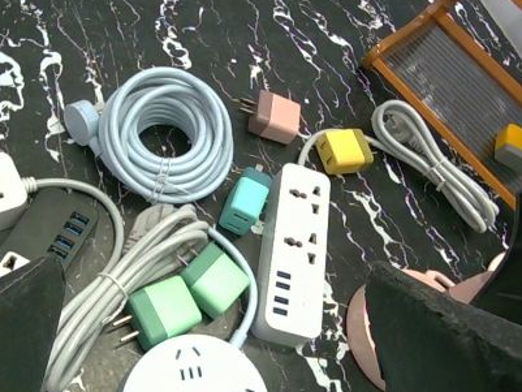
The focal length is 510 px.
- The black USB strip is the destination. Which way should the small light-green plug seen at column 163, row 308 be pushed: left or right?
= left
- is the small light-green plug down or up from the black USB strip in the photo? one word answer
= down
